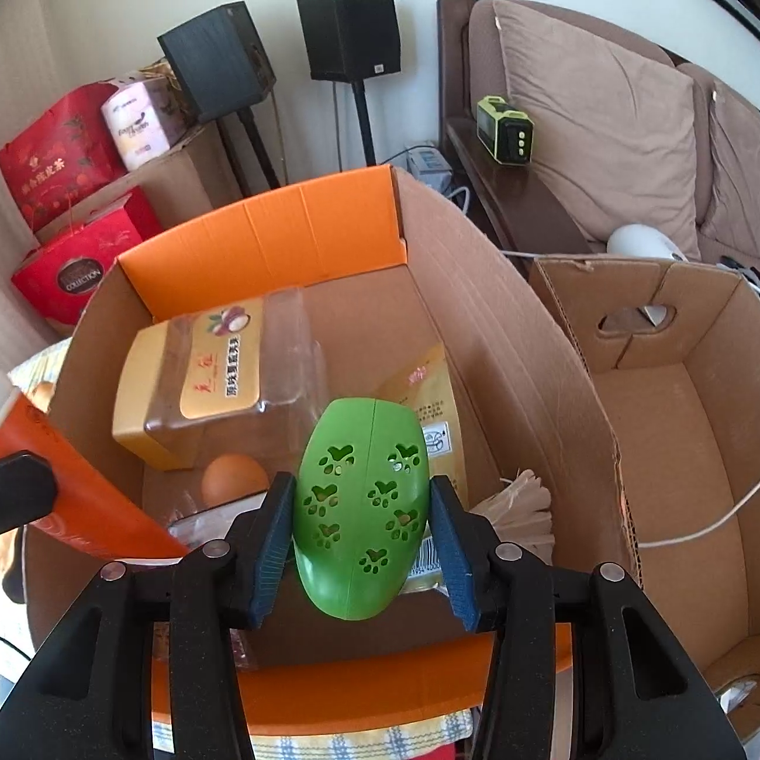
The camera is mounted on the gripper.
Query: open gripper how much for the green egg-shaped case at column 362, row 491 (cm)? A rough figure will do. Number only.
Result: 4
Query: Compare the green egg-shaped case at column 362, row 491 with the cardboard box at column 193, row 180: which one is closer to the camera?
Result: green egg-shaped case
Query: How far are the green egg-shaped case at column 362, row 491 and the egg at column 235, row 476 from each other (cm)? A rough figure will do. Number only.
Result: 10
